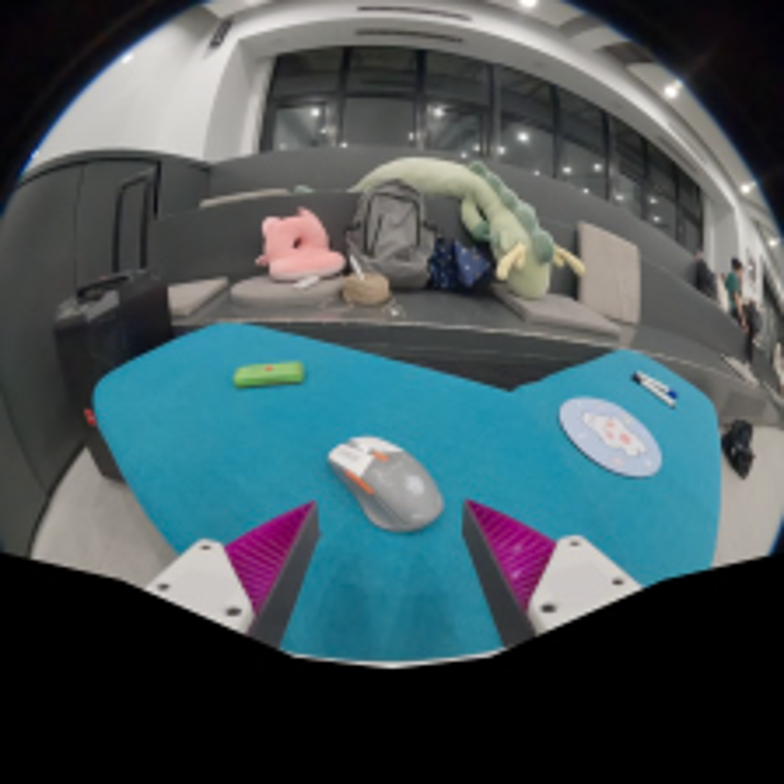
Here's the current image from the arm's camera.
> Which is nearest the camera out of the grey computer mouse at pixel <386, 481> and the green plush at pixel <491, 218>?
grey computer mouse
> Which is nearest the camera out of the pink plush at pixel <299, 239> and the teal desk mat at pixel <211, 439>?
teal desk mat
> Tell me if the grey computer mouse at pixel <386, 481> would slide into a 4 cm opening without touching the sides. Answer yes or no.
no
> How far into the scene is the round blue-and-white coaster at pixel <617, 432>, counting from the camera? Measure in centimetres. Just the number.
37.6
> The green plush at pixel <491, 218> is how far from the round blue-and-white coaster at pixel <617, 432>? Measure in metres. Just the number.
0.983
